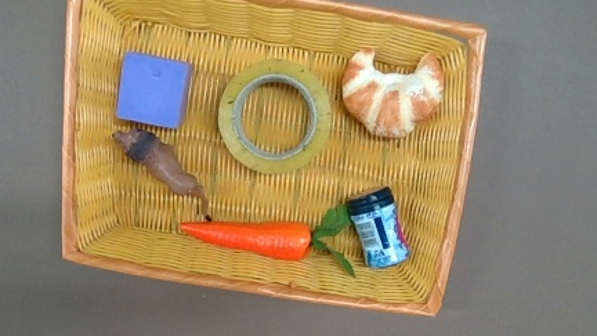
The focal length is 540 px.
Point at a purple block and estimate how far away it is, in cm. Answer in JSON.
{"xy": [154, 89], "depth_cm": 50.9}
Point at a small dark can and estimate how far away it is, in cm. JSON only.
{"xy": [380, 226], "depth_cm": 54.8}
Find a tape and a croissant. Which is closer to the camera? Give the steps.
Tape: at (274, 116), depth ≈ 57.5 cm
Croissant: at (391, 91), depth ≈ 52.0 cm
Compare the depths: 52.0 < 57.5
Answer: croissant
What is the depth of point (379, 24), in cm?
50.0
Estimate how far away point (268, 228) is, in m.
0.573
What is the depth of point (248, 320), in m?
0.620
